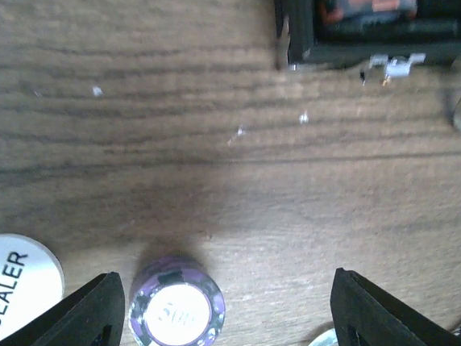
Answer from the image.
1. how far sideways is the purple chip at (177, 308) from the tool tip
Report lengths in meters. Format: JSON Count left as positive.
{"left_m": 0.021}
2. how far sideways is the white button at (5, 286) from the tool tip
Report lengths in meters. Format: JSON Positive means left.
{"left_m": 0.097}
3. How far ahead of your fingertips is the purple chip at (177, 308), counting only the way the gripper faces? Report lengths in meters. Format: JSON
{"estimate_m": 0.025}
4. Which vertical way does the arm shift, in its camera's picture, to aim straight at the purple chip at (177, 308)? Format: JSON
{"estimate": "down"}
